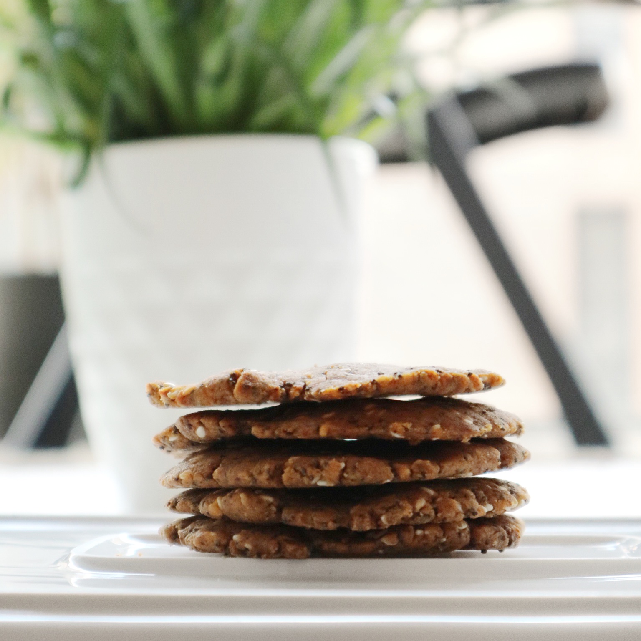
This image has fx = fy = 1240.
[INFO] farther target (the white planter pot, the cracker seen at (x=346, y=422)): The white planter pot
[INFO] the white planter pot width, estimated: 4.9 inches
[INFO] the cracker seen at (x=346, y=422) length estimate: 3.0 inches
[INFO] approx. length of the top cracker seen at (x=321, y=386): 2.8 inches
[INFO] direct distance the cracker seen at (x=346, y=422)–the top cracker seen at (x=321, y=386): 0.4 inches
